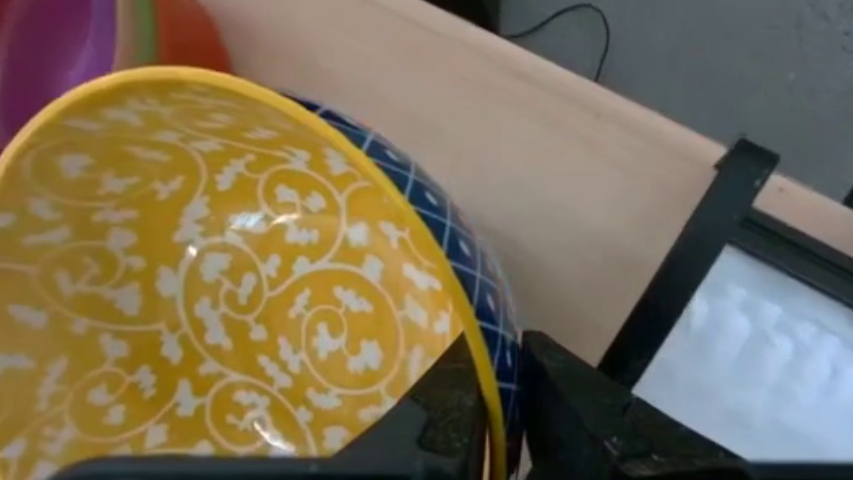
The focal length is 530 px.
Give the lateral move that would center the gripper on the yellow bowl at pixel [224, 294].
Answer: 3.0 in left to line up with the yellow bowl at pixel [224, 294].
